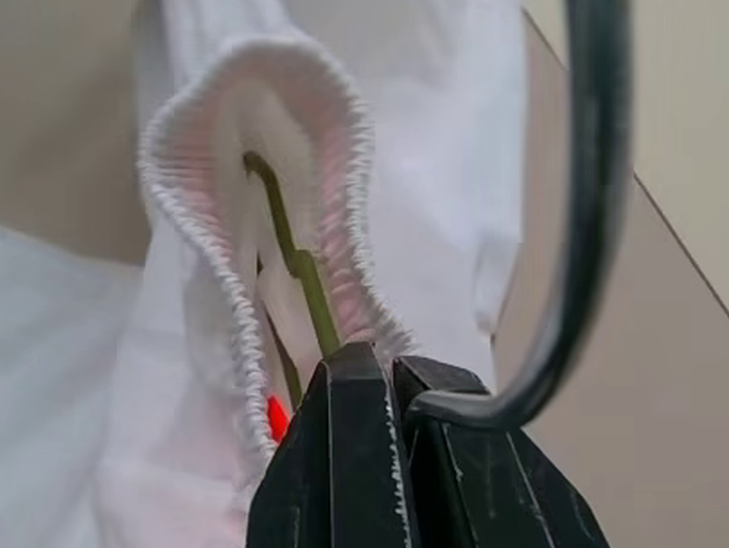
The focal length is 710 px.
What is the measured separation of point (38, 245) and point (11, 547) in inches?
4.45

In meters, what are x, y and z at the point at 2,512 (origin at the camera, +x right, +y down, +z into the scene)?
(-0.108, 0.071, 0.202)

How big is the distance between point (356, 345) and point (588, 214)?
0.04 meters

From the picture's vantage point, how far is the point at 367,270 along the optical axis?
0.376 feet

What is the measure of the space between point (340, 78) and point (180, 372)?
73 millimetres

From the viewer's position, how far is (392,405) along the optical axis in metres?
0.07

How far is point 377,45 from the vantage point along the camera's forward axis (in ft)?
0.82

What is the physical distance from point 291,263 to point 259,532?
0.230 ft

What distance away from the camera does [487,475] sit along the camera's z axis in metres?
0.06

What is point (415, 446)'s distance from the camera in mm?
71

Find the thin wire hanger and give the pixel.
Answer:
(291, 265)

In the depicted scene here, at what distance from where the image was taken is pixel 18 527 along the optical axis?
20.0 centimetres

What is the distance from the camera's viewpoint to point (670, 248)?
1.078ft

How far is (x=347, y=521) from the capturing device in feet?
0.19

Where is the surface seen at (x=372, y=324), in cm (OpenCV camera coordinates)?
(0.1, 0.8, 11.4)
